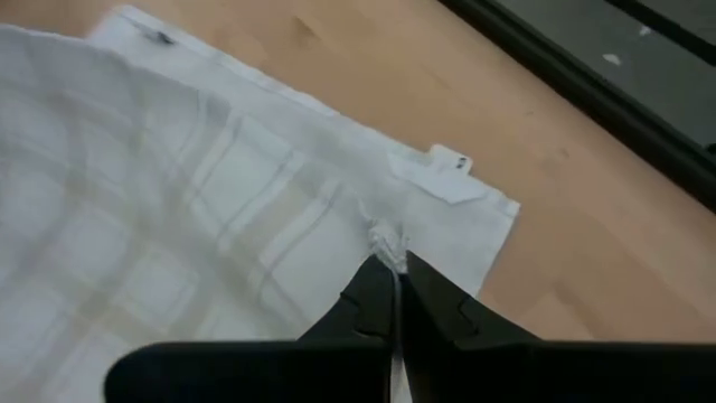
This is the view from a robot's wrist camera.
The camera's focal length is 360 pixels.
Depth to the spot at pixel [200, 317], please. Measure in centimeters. 25.6 centimeters.
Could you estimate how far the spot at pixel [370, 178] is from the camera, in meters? 0.290 meters.
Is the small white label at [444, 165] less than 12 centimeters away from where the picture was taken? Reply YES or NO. NO.
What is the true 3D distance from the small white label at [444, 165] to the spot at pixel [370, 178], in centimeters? 6.0 centimeters.
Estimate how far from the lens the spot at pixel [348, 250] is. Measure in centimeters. 26.6 centimeters.
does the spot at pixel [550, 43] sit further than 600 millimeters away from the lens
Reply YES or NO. NO.
